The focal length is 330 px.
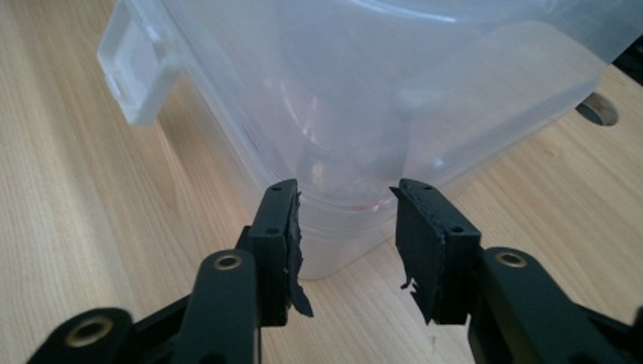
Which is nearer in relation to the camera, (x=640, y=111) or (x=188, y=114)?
(x=188, y=114)

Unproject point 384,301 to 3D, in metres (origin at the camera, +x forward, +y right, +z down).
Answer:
(0.208, 0.040, 0.075)

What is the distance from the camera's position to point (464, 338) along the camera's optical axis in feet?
0.666

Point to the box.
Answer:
(379, 91)

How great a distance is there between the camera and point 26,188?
0.693 ft

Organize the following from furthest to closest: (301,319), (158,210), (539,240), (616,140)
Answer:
(616,140) > (539,240) > (158,210) > (301,319)

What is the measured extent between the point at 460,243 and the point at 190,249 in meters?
0.177

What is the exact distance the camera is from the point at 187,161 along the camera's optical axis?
0.236 metres

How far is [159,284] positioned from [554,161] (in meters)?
0.324

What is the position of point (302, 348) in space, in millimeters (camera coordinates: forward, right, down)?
(188, -10, 95)

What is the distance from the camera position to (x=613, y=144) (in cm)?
30.9

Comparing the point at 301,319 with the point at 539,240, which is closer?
the point at 301,319

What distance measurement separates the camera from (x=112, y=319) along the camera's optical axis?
0.056 metres

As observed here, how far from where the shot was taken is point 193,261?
203 mm

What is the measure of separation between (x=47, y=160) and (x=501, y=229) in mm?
326

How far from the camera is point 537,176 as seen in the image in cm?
27.7

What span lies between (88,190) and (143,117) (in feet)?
0.245

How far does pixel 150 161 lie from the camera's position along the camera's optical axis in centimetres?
23.2
